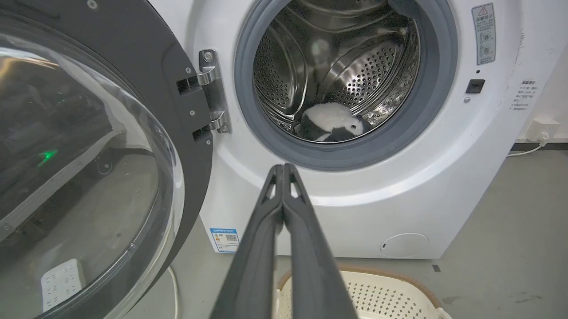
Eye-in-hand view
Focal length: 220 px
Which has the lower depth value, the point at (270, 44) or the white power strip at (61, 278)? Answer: white power strip at (61, 278)
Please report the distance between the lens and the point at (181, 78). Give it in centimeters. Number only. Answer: 28
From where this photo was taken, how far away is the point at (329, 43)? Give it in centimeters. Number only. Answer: 63
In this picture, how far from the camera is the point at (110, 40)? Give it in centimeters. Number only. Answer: 21
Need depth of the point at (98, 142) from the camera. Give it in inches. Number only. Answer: 9
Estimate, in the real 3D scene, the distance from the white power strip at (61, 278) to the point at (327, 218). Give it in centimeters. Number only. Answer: 44
